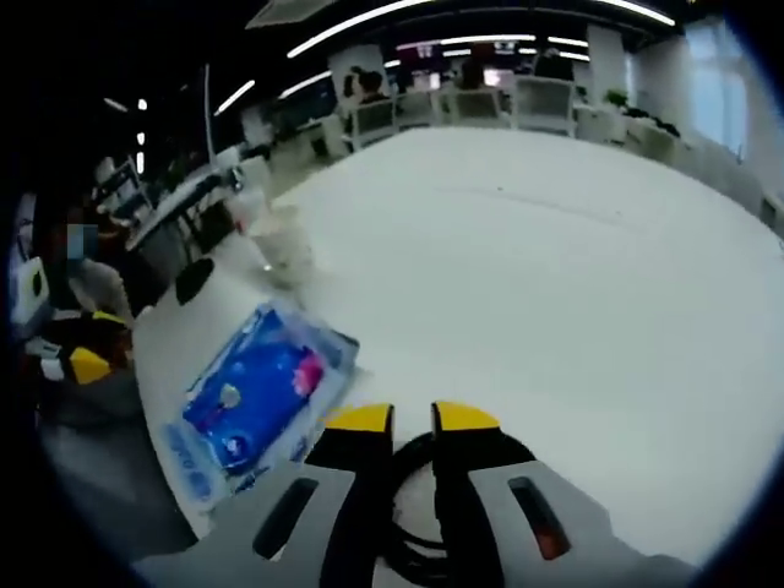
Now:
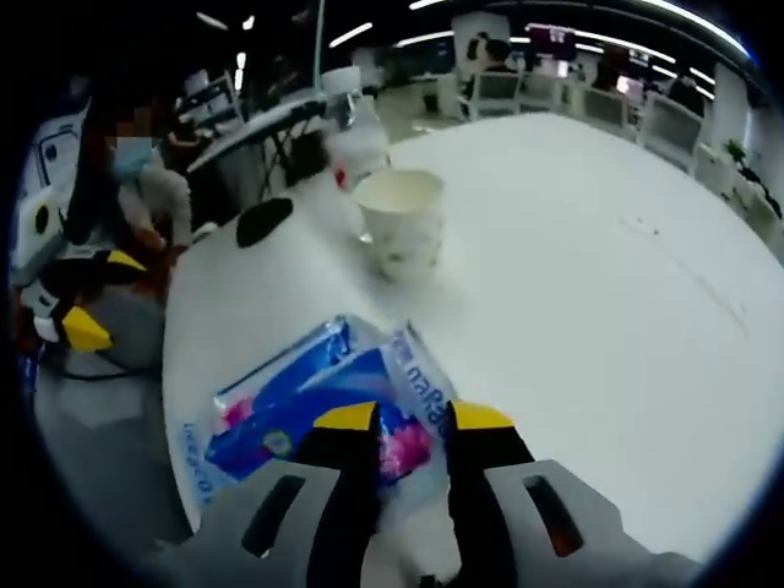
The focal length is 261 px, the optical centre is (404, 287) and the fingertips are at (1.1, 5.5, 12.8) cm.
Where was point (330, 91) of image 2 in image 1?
[221, 166]
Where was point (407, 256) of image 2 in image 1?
[289, 262]
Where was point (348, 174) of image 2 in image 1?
[244, 221]
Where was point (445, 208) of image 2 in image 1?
[305, 223]
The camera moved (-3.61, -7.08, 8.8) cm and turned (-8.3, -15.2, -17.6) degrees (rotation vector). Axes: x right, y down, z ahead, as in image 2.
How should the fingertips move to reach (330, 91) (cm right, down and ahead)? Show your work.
In image 1: (221, 166)
Lens distortion: too large to triangulate
Depth by eye: about 16.4 cm
Right of the camera: about -6.2 cm
Down from the camera: about -16.2 cm
Offset = (right, down, depth) - fingertips = (-6.2, -16.2, 16.4) - (1.1, 5.5, 12.8) = (-7.3, -21.7, 3.6) cm
Between the fingers? no
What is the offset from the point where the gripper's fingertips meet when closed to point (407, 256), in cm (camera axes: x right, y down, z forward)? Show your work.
In image 1: (289, 262)
Lens distortion: too large to triangulate
Depth by eye: about 19.3 cm
Right of the camera = (x - centre x) * depth / focal length = (407 - 404) * 19.3 / 261 = 0.2 cm
Down from the camera = (y - centre y) * depth / focal length = (256 - 287) * 19.3 / 261 = -2.3 cm
Offset = (right, down, depth) - fingertips = (0.2, -2.3, 19.3) - (1.1, 5.5, 12.8) = (-0.9, -7.8, 6.5) cm
Between the fingers? no
